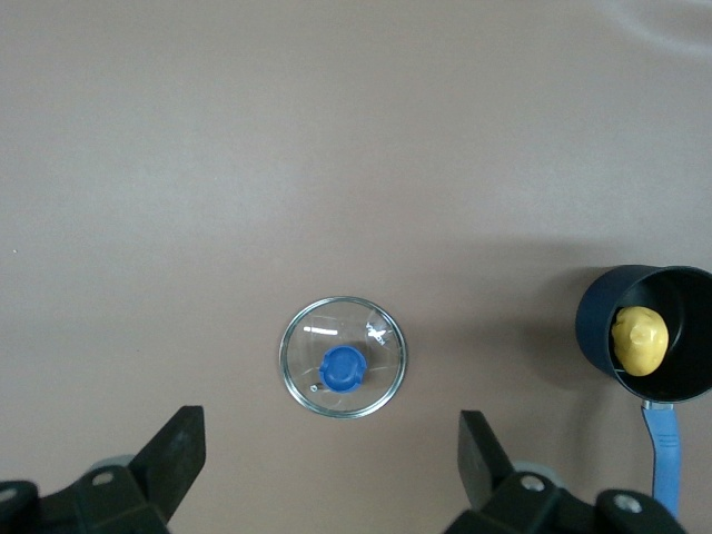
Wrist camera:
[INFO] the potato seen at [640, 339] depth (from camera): 513 millimetres
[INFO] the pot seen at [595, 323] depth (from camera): 539 millimetres
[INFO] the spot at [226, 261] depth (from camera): 575 millimetres
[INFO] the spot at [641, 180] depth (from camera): 578 millimetres
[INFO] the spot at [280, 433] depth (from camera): 600 millimetres
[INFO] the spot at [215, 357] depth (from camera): 587 millimetres
